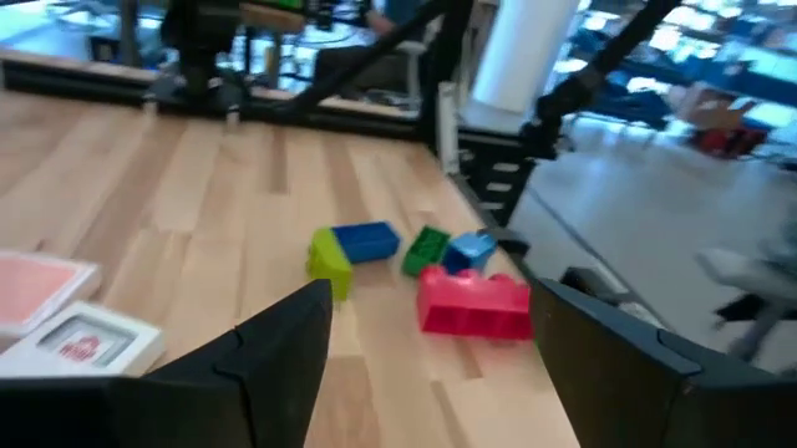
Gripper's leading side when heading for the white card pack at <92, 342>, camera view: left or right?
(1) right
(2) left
(2) left
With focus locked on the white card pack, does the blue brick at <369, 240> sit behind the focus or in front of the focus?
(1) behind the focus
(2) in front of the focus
(1) behind the focus
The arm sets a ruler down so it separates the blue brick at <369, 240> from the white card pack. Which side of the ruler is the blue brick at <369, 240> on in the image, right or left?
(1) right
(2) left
(1) right
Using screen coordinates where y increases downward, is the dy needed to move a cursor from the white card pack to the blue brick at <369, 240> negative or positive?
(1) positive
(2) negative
(2) negative
